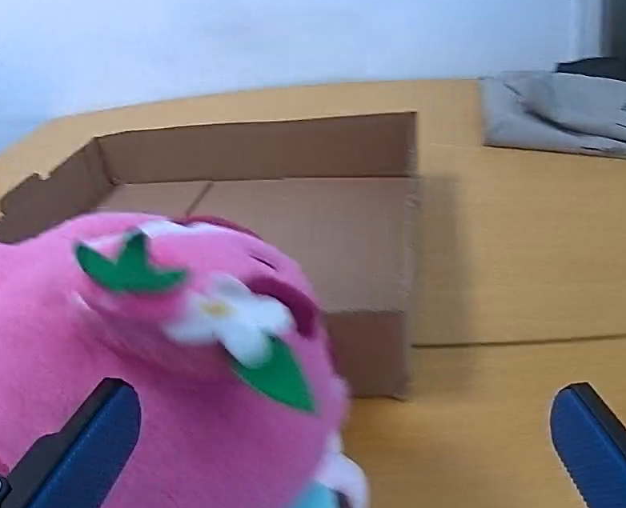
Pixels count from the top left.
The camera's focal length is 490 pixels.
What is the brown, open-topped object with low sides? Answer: A cardboard box
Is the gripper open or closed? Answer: The gripper is open.
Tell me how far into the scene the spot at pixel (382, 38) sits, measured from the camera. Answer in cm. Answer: I'd estimate 95.7 cm.
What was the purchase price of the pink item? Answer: The photo does not show the price of the pink item, so it cannot be determined.
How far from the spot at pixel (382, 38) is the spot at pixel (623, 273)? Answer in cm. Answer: ~75.0 cm
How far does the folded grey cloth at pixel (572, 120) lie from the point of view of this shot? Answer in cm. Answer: About 62.3 cm from the camera.
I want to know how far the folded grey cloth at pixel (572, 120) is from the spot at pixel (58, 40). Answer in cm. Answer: It comes to 114.4 cm.
